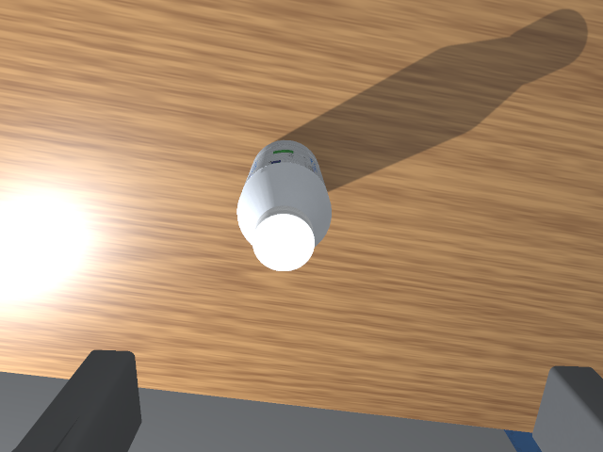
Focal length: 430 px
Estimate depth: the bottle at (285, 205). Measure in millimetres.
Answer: 212 mm
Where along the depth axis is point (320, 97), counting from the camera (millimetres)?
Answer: 323 mm
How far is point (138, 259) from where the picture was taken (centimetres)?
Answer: 36.4 cm
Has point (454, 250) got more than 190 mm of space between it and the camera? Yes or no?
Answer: yes
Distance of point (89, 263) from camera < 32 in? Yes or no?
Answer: yes
